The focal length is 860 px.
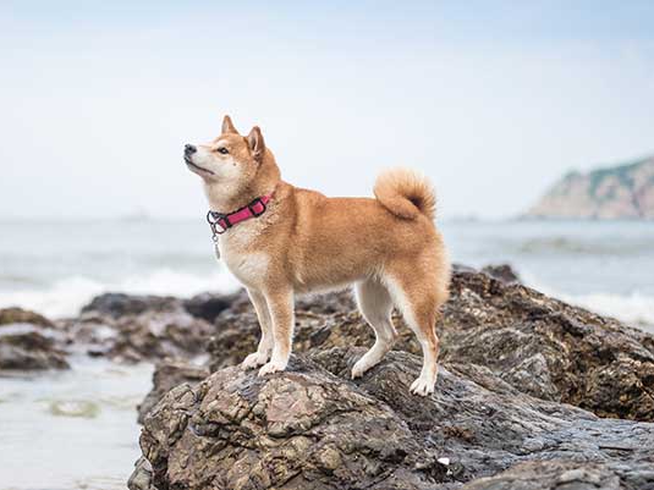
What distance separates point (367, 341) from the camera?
26.6 ft

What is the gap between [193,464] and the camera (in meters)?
5.47

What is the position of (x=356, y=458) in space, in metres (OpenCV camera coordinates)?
(0.17, 1.25, 5.00)

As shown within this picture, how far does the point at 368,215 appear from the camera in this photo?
5.93m

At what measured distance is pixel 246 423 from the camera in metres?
5.34

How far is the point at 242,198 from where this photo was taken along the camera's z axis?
584cm

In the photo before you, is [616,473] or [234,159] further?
[234,159]

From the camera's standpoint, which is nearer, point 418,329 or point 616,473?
point 616,473

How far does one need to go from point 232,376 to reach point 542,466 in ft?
7.58

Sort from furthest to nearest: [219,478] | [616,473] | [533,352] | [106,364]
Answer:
1. [106,364]
2. [533,352]
3. [219,478]
4. [616,473]

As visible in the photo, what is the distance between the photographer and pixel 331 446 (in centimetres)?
500

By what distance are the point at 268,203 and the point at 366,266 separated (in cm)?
80

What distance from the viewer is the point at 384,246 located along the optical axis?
5854 mm

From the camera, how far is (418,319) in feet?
19.2

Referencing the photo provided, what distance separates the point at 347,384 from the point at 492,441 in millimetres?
996

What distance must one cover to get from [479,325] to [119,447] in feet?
13.9

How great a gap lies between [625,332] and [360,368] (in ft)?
11.6

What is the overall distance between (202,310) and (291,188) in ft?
47.2

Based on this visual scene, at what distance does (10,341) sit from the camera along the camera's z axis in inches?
587

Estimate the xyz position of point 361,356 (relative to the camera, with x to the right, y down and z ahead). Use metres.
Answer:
(0.25, 0.82, 6.30)

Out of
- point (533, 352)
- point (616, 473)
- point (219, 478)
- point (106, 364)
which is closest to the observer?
point (616, 473)

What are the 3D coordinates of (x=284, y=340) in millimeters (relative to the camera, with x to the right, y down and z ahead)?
(-284, 634, 5686)
